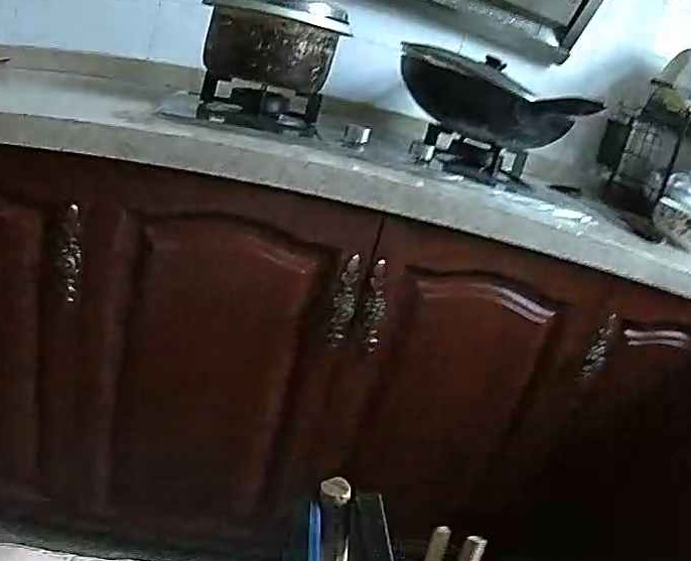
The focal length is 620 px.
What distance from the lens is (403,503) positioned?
1.07m

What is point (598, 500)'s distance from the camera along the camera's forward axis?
113.9 cm

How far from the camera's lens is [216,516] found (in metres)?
1.04

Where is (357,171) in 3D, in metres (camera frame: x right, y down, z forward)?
(0.016, -0.144, 0.813)

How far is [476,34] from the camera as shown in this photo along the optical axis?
1.31 m

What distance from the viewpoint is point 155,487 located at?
1.00m

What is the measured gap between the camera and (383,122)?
52.51 inches

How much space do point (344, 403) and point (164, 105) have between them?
0.56 m

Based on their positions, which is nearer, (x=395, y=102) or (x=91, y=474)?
(x=91, y=474)

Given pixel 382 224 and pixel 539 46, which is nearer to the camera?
pixel 382 224

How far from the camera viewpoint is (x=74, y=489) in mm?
982

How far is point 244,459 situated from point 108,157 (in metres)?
0.54

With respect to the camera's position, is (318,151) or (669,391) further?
(669,391)

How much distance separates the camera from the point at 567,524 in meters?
1.15

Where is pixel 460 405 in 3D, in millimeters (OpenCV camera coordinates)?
(192, 205, 1001)

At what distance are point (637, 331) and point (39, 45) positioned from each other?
1336 mm

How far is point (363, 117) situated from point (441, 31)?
0.27 meters
